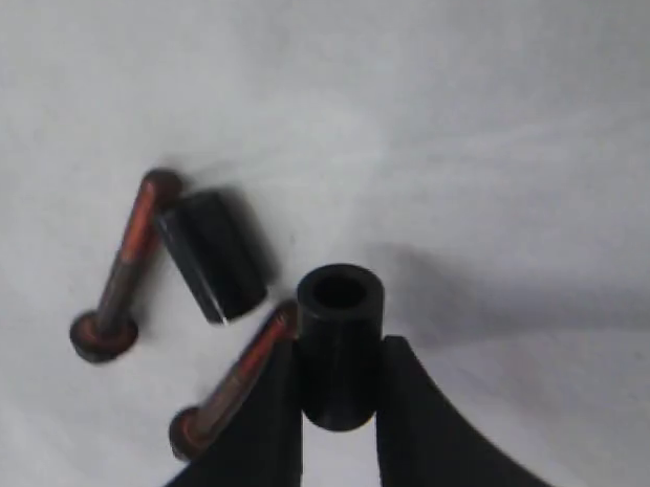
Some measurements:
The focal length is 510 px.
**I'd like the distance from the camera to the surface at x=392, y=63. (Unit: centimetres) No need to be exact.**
10 centimetres

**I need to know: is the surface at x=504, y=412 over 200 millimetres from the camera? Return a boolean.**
false

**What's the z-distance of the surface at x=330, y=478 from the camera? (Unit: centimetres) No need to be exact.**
16 centimetres

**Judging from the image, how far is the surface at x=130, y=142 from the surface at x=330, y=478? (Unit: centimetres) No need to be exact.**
11 centimetres

